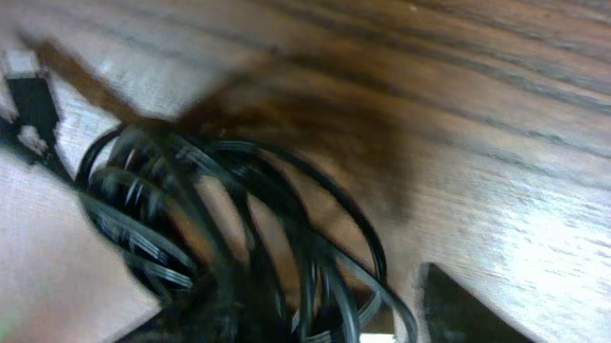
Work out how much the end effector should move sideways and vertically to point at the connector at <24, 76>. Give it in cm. 10.0 cm left and 4.7 cm up, then it's aligned.
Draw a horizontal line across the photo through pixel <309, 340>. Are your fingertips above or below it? The fingertips appear above pixel <309, 340> in the photo.
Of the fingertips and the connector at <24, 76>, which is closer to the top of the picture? The connector at <24, 76> is closer to the top edge than the fingertips.
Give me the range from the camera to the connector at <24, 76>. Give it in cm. Somewhere near 11.1 cm.
